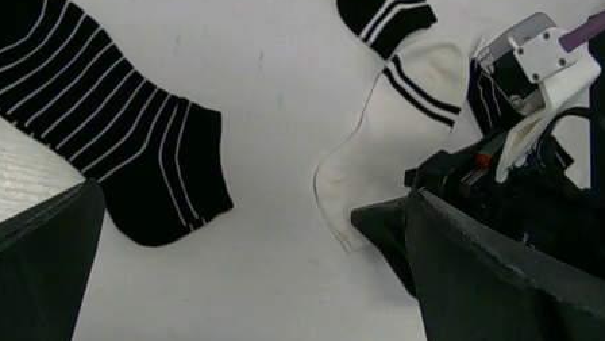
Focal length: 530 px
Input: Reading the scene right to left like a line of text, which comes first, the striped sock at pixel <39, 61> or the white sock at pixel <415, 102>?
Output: the white sock
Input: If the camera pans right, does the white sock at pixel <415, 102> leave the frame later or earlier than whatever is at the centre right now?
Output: later
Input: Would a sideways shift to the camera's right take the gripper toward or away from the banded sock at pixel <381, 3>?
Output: toward
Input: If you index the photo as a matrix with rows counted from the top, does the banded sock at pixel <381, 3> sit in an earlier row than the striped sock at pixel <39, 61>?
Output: yes
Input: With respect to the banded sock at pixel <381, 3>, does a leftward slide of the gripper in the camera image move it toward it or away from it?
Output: away from it
